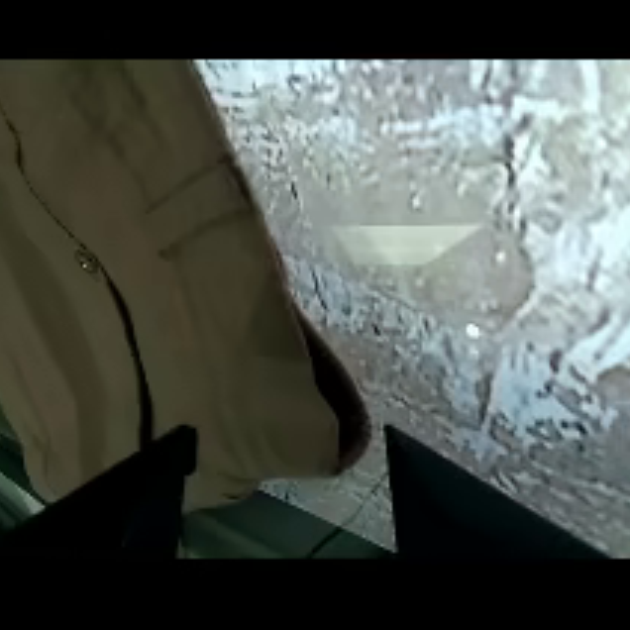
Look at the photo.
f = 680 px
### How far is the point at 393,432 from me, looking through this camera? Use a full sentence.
The range from the camera to the point at 393,432 is 16.4 cm.

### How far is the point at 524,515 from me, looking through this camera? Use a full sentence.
The range from the camera to the point at 524,515 is 11.7 cm.

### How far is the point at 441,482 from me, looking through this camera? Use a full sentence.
The range from the camera to the point at 441,482 is 13.1 cm.

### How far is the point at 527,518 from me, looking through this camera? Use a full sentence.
The range from the camera to the point at 527,518 is 11.6 cm.

